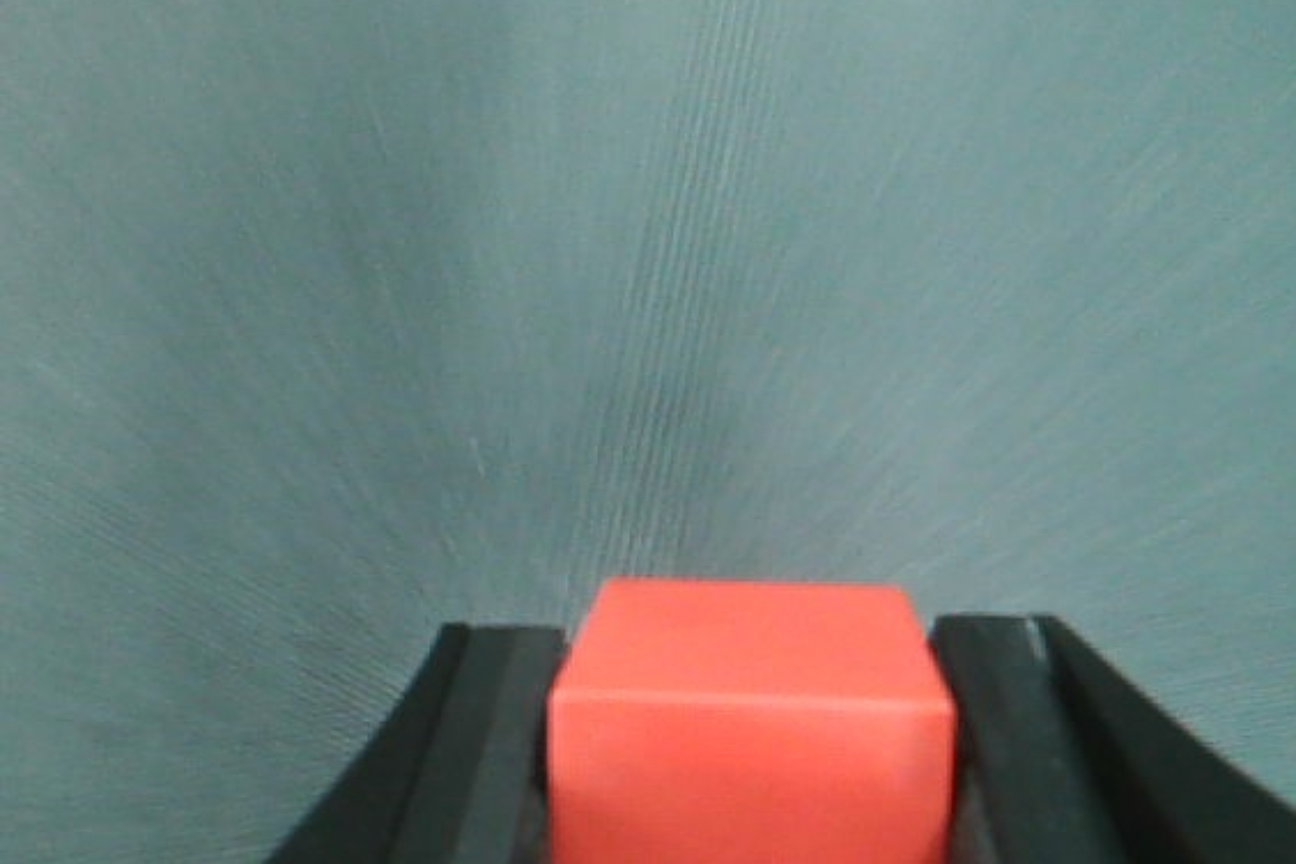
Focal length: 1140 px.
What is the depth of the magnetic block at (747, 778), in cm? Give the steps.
True size ≈ 3.3 cm
Opposite edges: (550, 778), (952, 778)
Size in the image = 952 − 550 = 402 px
Distance = focal length × true size ÷ size in the image = 1140 × 3.3 ÷ 402 = 9.4 cm
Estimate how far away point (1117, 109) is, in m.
0.25
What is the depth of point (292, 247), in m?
0.22
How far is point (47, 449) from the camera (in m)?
0.20
